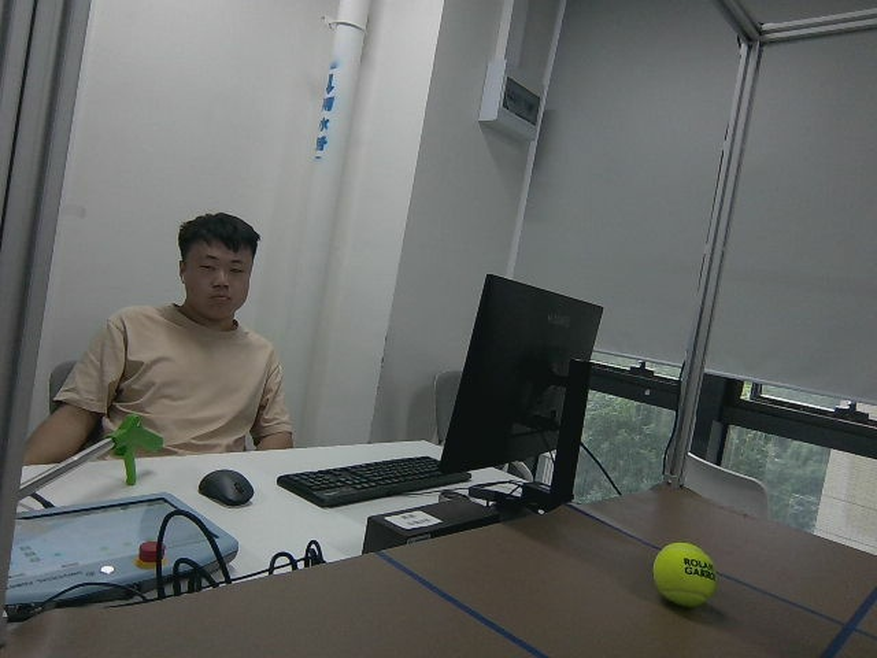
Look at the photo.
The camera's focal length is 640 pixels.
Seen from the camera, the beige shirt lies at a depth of 160.2cm.
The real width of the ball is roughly 6.5cm.
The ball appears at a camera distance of 69.9cm.
